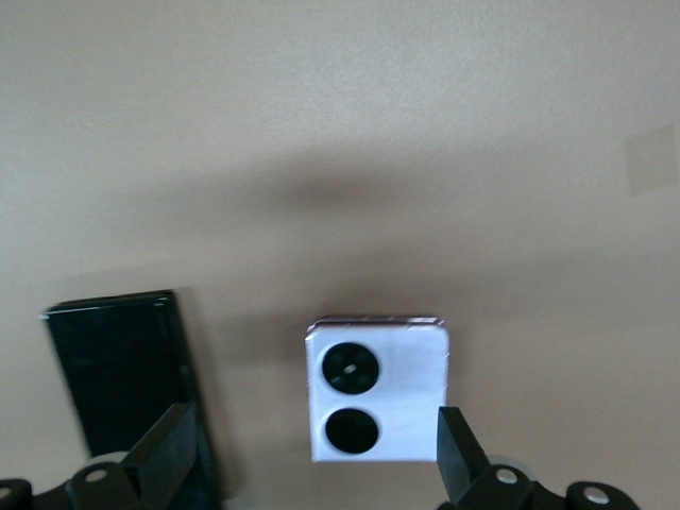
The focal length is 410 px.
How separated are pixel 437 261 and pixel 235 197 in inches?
4.34

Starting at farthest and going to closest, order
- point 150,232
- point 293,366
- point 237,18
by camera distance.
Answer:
point 293,366, point 150,232, point 237,18

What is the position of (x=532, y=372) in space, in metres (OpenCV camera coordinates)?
(0.108, 0.064, 0.234)

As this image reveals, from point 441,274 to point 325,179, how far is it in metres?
0.08

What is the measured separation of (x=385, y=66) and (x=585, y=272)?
14.9cm

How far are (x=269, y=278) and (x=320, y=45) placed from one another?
0.12 metres

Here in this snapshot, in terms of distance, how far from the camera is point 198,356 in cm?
23.6

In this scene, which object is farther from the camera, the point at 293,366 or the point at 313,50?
the point at 293,366

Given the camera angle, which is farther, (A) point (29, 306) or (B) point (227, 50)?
(A) point (29, 306)

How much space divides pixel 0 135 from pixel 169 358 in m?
0.14

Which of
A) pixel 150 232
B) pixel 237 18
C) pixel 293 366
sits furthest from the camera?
pixel 293 366

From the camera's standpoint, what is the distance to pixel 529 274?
0.22 m

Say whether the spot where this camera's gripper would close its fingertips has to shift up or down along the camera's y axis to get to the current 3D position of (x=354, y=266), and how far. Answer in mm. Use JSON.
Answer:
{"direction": "up", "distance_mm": 59}

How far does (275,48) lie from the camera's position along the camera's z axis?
0.19 metres

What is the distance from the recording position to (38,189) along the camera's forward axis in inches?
8.30

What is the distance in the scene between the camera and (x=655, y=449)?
246 mm

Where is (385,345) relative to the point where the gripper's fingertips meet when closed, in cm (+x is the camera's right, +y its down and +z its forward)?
(3.2, -1.7, 5.1)

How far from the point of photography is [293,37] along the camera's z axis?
0.621ft

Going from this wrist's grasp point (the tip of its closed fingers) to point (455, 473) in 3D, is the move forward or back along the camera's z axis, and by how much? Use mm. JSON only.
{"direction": "back", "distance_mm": 41}

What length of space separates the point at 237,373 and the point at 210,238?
3.18 inches

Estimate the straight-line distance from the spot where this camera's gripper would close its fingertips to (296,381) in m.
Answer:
0.08

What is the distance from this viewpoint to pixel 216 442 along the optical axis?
25.2 cm

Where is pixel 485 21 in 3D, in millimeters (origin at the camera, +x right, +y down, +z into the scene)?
(64, -108, 186)

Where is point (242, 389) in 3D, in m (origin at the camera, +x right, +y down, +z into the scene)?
(-0.059, 0.076, 0.242)

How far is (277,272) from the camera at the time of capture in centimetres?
22.1

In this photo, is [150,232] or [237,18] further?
[150,232]

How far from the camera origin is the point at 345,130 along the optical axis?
0.20 metres
